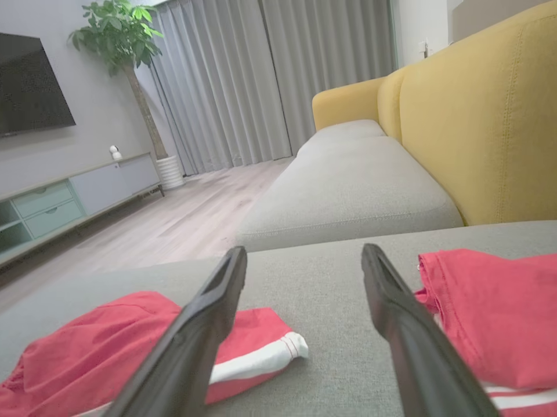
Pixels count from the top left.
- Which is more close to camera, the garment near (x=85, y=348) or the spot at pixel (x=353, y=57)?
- That would be the garment near (x=85, y=348).
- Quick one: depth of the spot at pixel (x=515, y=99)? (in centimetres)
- 44.3 cm, roughly.
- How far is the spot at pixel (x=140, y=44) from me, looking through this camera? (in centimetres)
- Estimated at 314.2 cm.
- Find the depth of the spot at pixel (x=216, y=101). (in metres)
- The spot at pixel (x=216, y=101) sits about 3.910 m away.
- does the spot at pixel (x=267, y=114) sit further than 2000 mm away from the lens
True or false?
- True
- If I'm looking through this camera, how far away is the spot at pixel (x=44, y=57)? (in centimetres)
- That's 250.6 cm.
